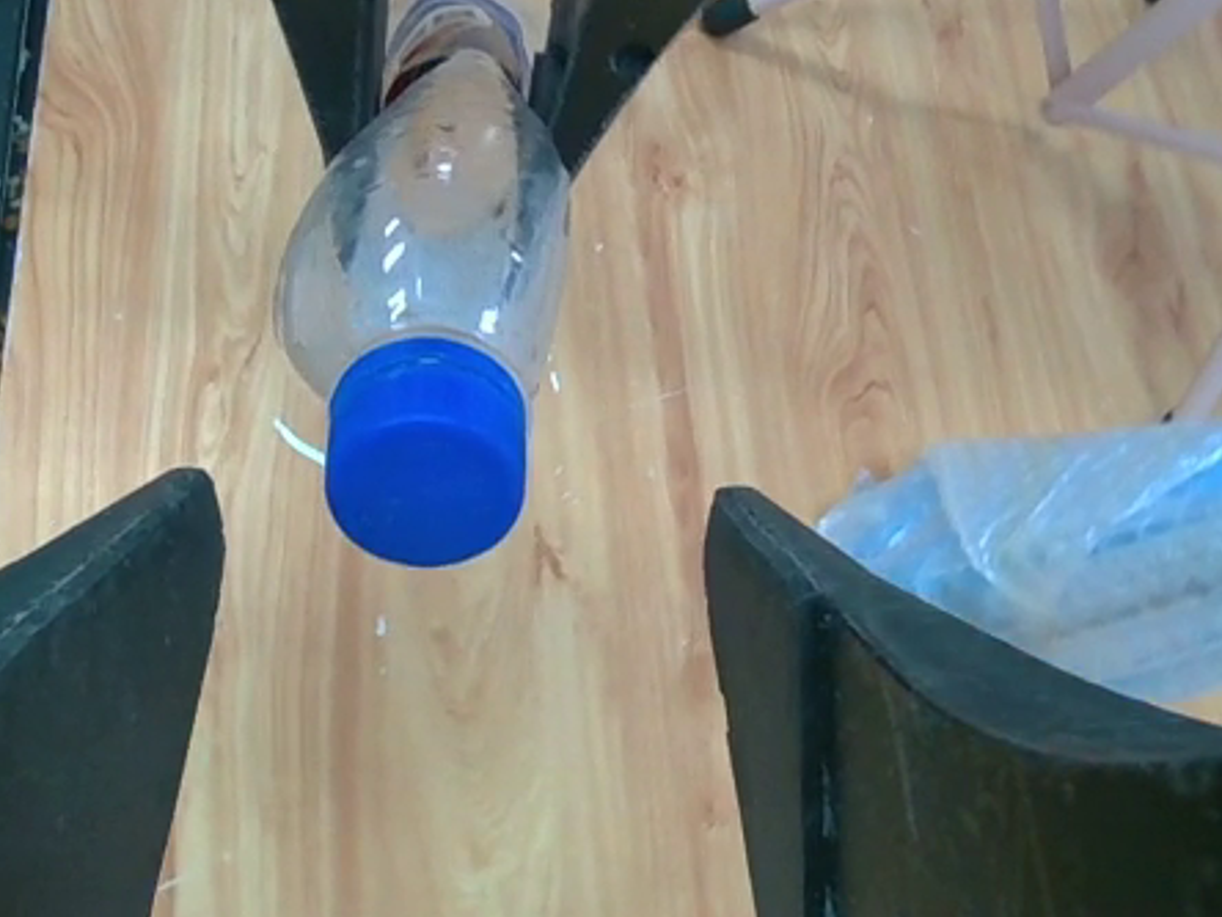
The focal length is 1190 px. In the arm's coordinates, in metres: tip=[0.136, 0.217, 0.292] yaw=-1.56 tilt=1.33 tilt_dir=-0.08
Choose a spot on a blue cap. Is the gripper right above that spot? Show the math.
Blue cap: pixel (425, 455)
Where the gripper would land: (403, 563)
Offset right in the image ≈ -0.001 m
Offset up in the image ≈ 0.012 m
Image right, in the arm's axes = (cos(yaw), sin(yaw)) = (cos(-1.56), sin(-1.56)) = (0.011, -1.000)
Image up, in the arm's axes = (-sin(yaw), cos(yaw)) = (1.000, 0.011)
Move = offset right * image right + offset up * image up = -0.001 * (0.011, -1.000) + 0.012 * (1.000, 0.011) = (0.012, 0.001) m
New position = tip + move = (0.136, 0.217) + (0.012, 0.001) = (0.148, 0.218) m
Length of the move = sqrt(0.012^2 + 0.001^2) = 0.012 m
Lined up (within 0.02 m)? 0.012 < 0.02, so yes
